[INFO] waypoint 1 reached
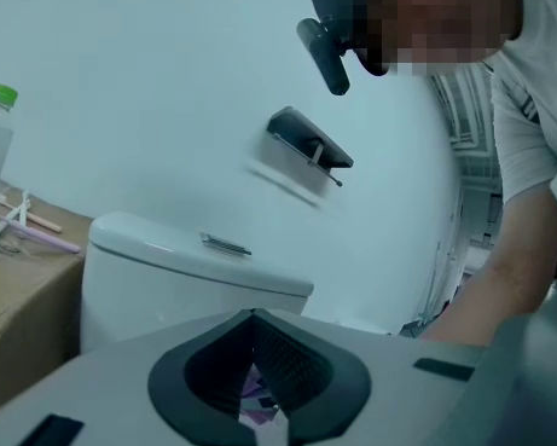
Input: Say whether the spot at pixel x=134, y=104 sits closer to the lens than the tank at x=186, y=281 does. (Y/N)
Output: N
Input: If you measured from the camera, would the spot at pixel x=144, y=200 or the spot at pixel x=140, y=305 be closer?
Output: the spot at pixel x=140, y=305
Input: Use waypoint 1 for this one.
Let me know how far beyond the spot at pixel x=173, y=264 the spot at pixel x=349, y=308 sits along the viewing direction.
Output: 675mm
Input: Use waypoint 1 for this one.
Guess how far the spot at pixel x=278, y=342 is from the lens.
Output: 81mm
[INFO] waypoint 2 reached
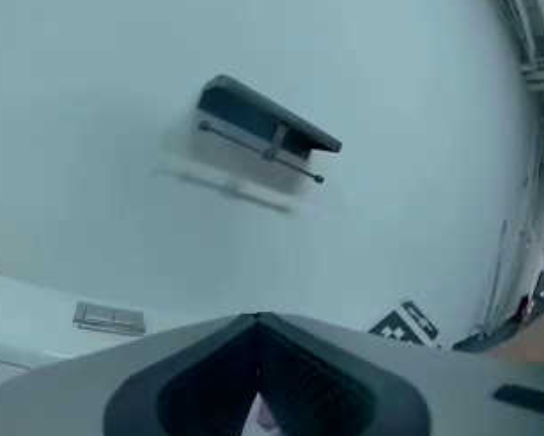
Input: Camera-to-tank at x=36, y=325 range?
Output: 220mm
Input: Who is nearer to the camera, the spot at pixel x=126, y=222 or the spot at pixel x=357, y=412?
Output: the spot at pixel x=357, y=412
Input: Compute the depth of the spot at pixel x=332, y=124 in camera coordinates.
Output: 610mm
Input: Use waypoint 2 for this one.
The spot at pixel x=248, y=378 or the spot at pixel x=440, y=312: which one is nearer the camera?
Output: the spot at pixel x=248, y=378
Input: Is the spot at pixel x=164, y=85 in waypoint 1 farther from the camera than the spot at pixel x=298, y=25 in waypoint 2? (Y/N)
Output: N
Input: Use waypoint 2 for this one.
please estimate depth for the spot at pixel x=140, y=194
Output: 440mm
